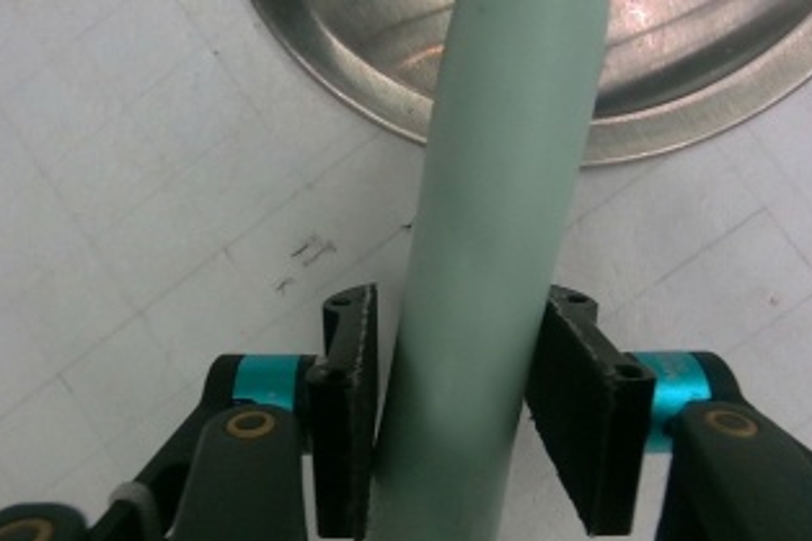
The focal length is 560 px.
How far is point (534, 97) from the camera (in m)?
0.070
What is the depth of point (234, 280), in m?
0.118
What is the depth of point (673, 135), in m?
0.111
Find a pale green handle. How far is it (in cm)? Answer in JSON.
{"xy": [523, 45], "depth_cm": 6.9}
